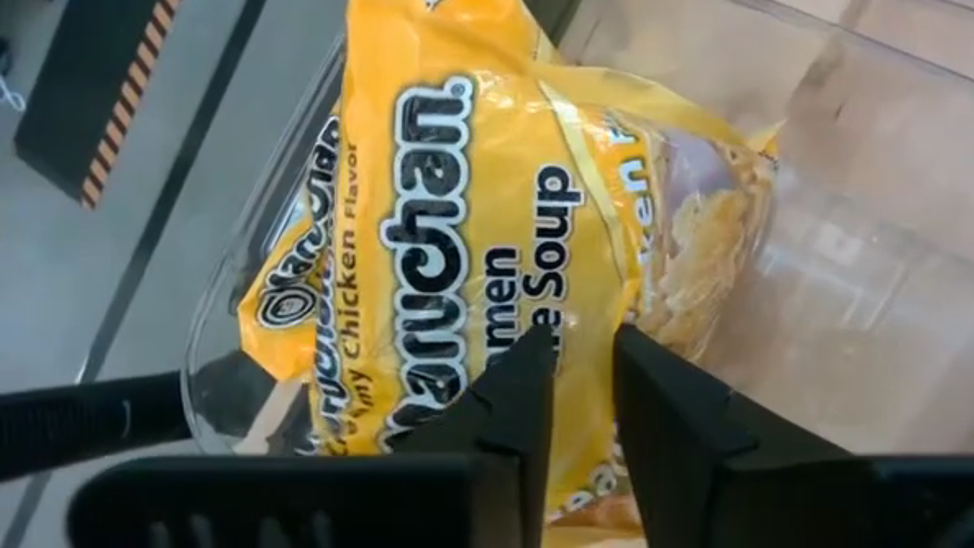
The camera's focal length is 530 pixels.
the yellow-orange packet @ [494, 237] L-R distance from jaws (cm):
1.7 to the left
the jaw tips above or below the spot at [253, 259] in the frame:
below
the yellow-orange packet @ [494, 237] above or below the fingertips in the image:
above
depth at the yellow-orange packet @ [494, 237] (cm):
10.6
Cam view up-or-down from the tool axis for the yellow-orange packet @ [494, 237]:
up
